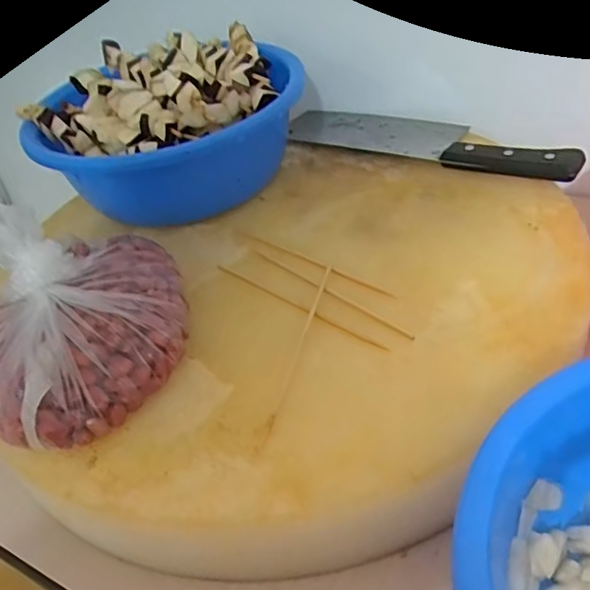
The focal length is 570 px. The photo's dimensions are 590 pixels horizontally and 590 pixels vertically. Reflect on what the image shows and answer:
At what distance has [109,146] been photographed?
0.430m

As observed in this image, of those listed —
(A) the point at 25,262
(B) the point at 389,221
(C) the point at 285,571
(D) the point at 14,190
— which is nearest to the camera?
(C) the point at 285,571

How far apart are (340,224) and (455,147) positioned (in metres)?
0.115

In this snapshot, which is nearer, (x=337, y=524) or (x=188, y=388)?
(x=337, y=524)

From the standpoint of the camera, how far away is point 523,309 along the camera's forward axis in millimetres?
322

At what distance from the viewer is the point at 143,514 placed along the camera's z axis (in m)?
0.257

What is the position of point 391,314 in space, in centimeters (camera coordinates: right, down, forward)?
(5.6, 1.1, 33.3)

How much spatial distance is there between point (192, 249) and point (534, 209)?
24.3 cm

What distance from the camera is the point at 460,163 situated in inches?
17.37

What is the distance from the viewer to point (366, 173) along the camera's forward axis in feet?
1.523

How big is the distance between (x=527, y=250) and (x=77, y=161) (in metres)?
0.327

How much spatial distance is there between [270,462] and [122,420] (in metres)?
0.085

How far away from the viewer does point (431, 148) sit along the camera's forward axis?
46.4 cm

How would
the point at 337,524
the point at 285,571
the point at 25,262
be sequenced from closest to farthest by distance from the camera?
the point at 337,524, the point at 285,571, the point at 25,262

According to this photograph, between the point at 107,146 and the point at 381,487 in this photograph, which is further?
the point at 107,146

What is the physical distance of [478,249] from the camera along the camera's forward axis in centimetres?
37.0

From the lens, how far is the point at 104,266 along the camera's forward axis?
0.347 meters

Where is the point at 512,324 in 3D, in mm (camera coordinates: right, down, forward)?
(120, 16, 314)

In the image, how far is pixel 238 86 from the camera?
1.455 feet

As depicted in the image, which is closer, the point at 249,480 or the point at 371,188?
the point at 249,480

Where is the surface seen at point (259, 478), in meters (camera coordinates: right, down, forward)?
(-0.016, 0.085, 0.262)

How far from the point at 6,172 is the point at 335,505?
3.202 feet

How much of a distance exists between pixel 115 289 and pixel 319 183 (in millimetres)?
200
